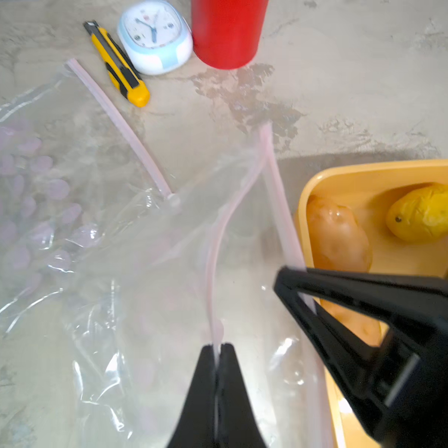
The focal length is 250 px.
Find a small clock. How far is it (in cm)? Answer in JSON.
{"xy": [153, 30], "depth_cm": 35.5}
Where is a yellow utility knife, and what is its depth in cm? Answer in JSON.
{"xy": [126, 78], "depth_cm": 34.7}
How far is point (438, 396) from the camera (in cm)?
9.3
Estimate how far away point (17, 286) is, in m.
0.281
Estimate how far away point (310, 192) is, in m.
0.259
